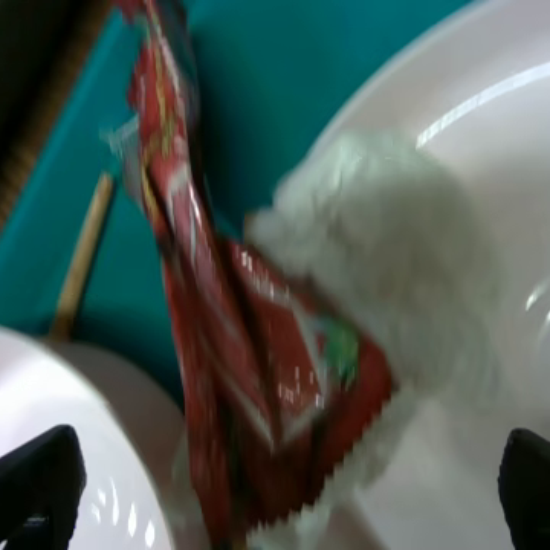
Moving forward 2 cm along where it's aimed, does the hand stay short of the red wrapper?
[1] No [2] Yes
1
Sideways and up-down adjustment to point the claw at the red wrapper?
left: 0.1 cm, then up: 1.2 cm
